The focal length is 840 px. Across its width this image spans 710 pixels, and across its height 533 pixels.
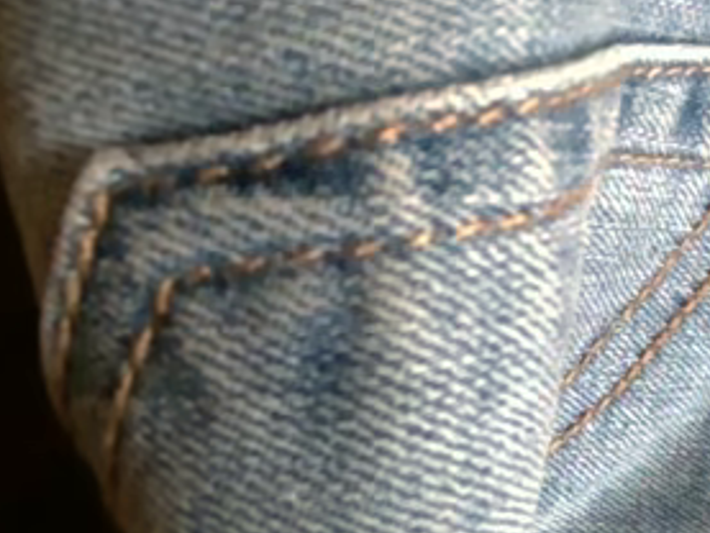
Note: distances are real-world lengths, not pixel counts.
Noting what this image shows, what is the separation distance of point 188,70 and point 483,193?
22 millimetres

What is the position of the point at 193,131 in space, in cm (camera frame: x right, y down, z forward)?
(-1.1, -1.0, 6.0)

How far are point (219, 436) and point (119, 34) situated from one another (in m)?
0.029

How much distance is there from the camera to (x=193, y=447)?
62 mm

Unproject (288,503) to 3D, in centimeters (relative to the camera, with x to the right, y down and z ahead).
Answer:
(-0.5, 1.7, 6.0)

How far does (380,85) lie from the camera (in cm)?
5.9

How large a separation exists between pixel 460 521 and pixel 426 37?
35mm

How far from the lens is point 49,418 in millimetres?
93

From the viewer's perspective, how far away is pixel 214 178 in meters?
0.060

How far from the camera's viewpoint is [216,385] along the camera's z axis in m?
0.061

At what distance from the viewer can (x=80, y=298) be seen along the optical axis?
64 millimetres

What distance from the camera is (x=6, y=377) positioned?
0.290 ft

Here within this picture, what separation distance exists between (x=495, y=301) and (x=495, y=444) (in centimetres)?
1.1

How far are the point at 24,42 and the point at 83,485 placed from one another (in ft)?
0.185

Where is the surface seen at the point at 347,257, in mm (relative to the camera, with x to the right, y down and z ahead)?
(0, -1, 58)

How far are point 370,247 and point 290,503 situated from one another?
1.9 centimetres

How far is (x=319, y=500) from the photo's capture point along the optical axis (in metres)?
0.060

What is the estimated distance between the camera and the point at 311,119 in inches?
2.32
